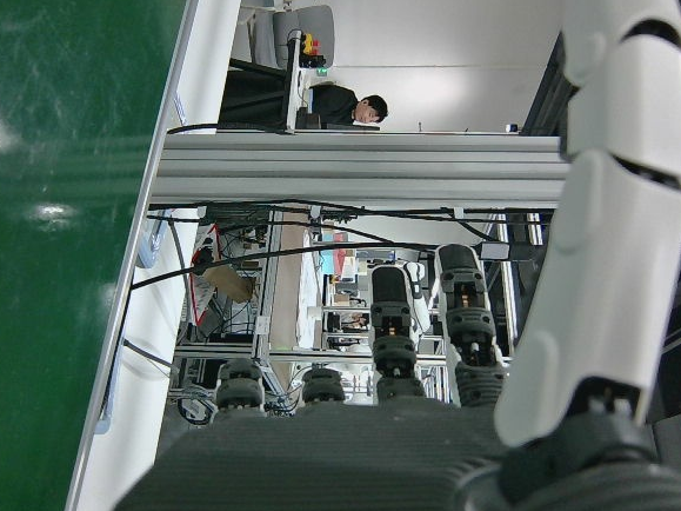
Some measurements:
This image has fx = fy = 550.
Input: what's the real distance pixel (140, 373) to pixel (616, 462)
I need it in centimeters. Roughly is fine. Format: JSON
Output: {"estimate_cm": 101}
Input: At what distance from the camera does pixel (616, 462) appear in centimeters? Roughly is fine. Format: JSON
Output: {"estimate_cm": 7}
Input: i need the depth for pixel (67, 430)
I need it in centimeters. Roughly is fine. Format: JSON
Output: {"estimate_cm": 24}
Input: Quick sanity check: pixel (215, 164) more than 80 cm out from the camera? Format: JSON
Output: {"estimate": false}
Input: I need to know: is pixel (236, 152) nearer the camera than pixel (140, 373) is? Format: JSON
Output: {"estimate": true}
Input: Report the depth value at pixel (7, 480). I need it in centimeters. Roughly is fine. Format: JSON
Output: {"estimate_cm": 19}
